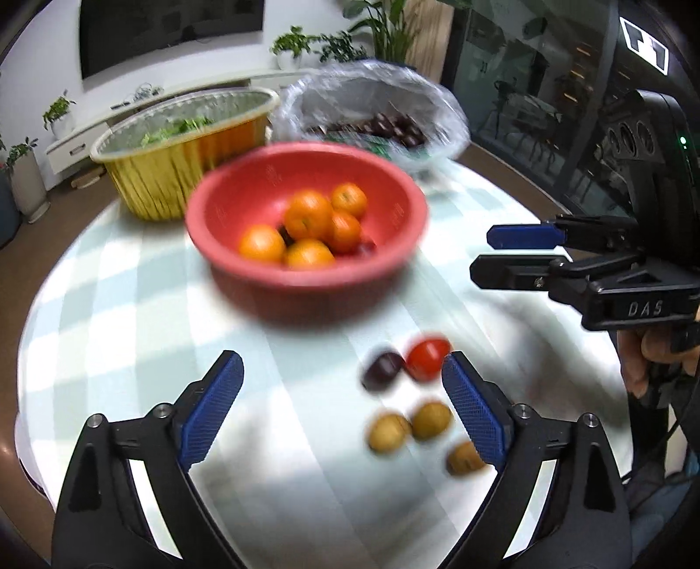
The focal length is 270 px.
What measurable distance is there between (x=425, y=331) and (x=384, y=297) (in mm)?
43

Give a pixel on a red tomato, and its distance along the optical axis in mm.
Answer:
(427, 358), 158 mm

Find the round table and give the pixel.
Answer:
[109, 307]

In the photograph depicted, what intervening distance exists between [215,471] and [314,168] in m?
0.286

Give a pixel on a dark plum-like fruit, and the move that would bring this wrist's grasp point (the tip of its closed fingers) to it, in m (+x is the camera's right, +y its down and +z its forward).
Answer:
[383, 370], offset (0.025, 0.019, 0.023)

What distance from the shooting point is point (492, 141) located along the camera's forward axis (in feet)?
6.681

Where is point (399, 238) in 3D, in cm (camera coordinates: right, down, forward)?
(3.9, -2.9, 18.1)

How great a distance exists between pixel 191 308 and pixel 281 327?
0.076m

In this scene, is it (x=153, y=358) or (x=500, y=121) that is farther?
(x=500, y=121)

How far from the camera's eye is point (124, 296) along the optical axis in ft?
0.608

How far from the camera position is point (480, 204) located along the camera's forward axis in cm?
34.0

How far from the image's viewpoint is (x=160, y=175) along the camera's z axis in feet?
0.662

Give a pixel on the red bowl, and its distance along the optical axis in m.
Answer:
[245,272], 0.147 m

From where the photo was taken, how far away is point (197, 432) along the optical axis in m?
0.067

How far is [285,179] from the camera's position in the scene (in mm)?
273

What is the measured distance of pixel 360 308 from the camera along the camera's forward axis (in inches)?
8.19

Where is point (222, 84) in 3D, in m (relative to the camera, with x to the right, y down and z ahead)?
(-0.822, -1.360, 1.366)

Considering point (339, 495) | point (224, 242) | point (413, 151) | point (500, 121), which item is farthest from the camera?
point (500, 121)

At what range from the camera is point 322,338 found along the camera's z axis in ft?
0.617

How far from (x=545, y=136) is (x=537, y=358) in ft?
8.424

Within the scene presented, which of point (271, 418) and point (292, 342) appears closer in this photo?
point (271, 418)
